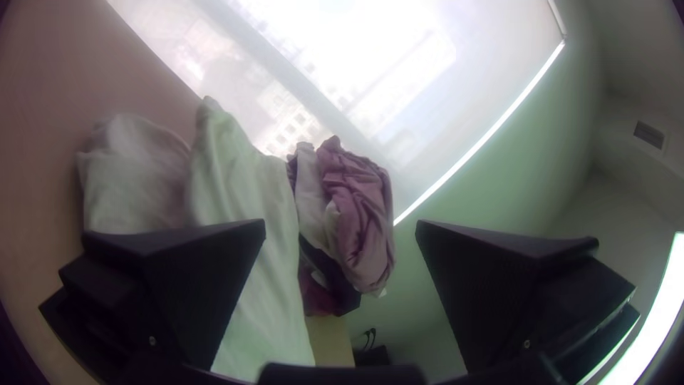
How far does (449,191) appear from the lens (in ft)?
2.701

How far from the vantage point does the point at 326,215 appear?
0.288 m

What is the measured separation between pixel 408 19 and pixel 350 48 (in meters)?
0.199

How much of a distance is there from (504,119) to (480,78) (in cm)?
19.5

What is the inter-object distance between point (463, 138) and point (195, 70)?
2.838ft

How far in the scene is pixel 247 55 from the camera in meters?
0.583

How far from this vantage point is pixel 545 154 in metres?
0.835

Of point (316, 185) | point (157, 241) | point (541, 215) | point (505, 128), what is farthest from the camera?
point (541, 215)

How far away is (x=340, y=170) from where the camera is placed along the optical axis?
36.2 centimetres

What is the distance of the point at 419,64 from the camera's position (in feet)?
2.157

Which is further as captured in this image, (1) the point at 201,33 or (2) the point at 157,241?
(1) the point at 201,33

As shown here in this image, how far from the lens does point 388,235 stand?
1.047 feet

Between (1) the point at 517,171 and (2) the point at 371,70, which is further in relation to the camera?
(1) the point at 517,171

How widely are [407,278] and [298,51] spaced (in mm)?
982

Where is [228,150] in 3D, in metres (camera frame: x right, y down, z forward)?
(-0.105, -0.012, 0.206)

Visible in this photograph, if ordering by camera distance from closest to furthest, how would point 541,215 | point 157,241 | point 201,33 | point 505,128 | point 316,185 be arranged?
point 157,241 → point 316,185 → point 201,33 → point 505,128 → point 541,215

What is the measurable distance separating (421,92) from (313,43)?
346 mm

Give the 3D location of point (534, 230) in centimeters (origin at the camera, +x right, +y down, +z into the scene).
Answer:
(109.4, 38.3, 104.0)

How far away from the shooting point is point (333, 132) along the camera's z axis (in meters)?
0.703

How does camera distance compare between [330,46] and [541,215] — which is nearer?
[330,46]

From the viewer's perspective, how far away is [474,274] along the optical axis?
0.062m

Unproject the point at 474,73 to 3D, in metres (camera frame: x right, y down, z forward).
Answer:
(0.429, -0.296, 0.680)

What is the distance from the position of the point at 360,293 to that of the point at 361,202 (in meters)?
0.130
